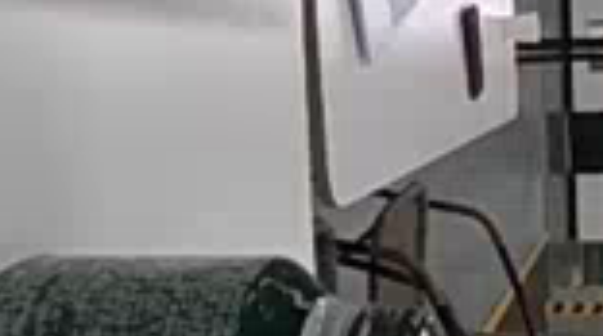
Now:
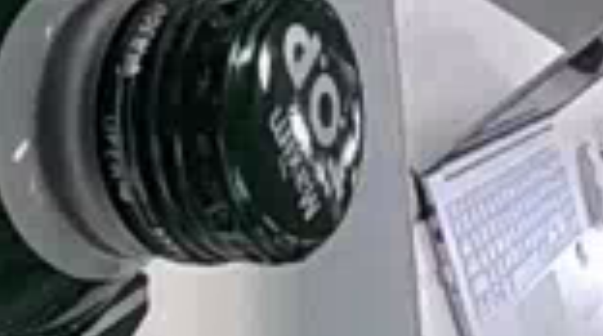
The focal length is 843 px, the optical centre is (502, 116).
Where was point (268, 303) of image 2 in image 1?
out of view
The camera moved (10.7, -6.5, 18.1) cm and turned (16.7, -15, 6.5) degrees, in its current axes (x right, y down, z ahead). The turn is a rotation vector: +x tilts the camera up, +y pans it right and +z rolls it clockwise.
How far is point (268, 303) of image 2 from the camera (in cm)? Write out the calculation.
In image 1: out of view, so can't triangulate
Estimated depth: about 32.6 cm
